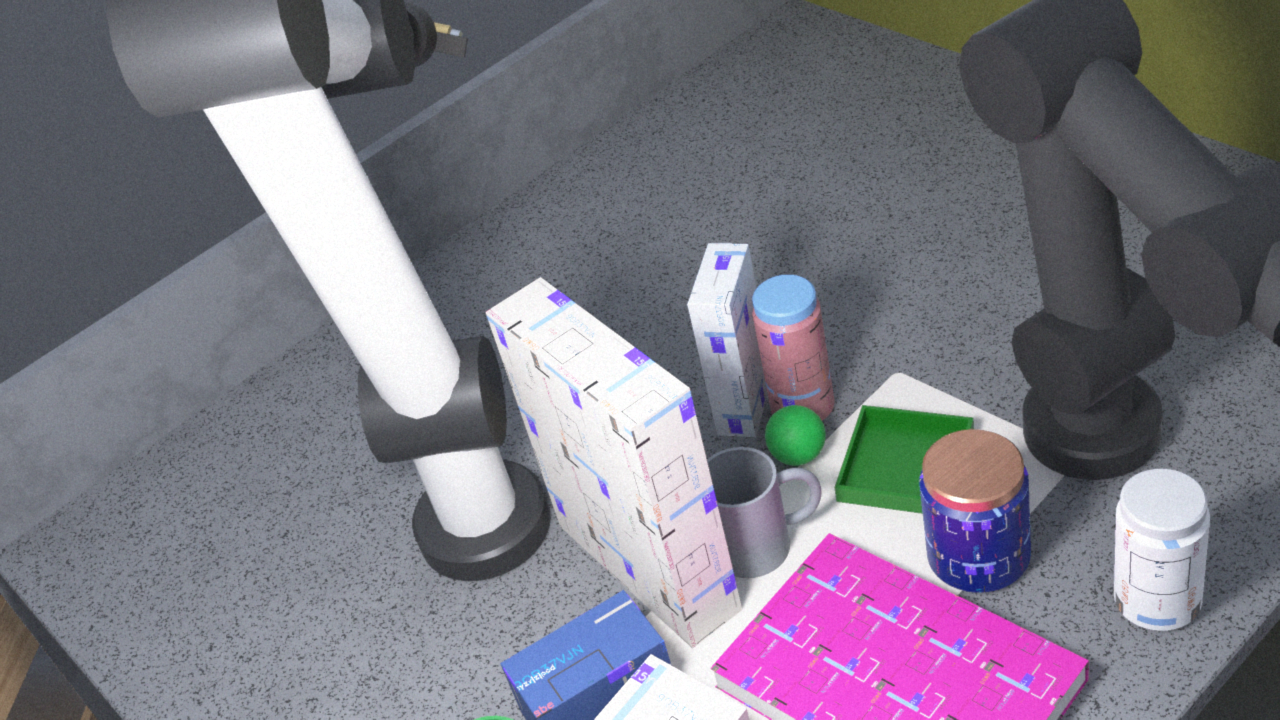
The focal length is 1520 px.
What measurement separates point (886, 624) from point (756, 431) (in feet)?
0.925

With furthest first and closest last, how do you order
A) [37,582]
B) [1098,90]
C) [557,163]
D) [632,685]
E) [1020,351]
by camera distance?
[557,163] → [37,582] → [1020,351] → [632,685] → [1098,90]

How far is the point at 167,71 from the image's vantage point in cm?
92.5

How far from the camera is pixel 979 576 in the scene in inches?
49.92

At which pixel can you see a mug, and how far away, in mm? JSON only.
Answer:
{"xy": [760, 517], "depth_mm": 1299}

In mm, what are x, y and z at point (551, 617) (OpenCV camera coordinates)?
(-79, 231, 1360)

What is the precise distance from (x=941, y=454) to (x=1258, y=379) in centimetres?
36.2

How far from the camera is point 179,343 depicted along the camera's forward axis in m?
1.611

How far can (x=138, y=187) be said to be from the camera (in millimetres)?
3220

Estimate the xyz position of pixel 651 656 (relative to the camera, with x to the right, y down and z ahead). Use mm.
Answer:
(9, 239, 1220)

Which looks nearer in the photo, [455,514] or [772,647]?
[772,647]

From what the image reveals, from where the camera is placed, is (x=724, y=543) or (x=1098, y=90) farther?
(x=724, y=543)

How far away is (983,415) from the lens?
1.437m

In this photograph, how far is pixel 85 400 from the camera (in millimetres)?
1561

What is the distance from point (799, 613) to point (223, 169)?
2266mm

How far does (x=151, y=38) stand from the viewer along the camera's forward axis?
0.915m

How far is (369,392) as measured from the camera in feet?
4.244

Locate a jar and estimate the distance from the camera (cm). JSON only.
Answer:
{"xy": [1161, 549], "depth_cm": 115.5}

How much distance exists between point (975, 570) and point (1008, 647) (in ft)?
0.249
